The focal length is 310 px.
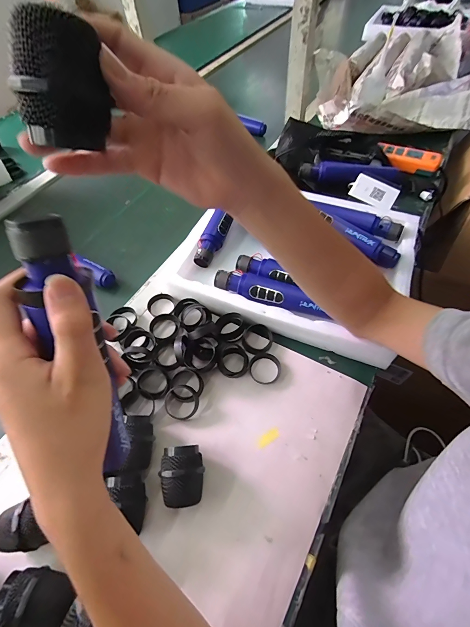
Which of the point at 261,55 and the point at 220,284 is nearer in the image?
the point at 220,284

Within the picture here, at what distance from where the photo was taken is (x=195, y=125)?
18.7 cm

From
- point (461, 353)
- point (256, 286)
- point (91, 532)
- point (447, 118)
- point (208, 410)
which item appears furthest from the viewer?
point (447, 118)

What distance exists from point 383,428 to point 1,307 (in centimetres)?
60.4

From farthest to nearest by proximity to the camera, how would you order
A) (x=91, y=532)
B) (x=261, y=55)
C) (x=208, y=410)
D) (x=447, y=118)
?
(x=261, y=55) → (x=447, y=118) → (x=208, y=410) → (x=91, y=532)

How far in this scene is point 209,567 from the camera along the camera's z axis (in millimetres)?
316

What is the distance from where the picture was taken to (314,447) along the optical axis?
37.8 cm

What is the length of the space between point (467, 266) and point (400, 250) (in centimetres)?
31.8

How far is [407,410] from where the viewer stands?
0.60 meters

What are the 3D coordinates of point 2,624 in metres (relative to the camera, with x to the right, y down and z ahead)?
(-0.200, 0.267, 0.268)

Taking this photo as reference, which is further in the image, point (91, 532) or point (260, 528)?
point (260, 528)

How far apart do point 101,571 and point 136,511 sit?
0.536ft

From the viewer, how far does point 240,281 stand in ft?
1.55

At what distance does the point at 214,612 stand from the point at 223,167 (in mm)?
392

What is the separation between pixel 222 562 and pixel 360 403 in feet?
0.79

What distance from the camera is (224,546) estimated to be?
1.071 ft

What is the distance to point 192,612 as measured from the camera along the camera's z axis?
23.5 cm

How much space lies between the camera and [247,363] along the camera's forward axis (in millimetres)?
440

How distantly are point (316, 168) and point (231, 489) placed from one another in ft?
1.91

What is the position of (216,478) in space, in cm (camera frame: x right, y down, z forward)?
(-2.2, 19.2, 36.2)

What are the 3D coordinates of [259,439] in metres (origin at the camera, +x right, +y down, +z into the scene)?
(0.030, 0.156, 0.386)

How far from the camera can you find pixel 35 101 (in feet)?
0.50
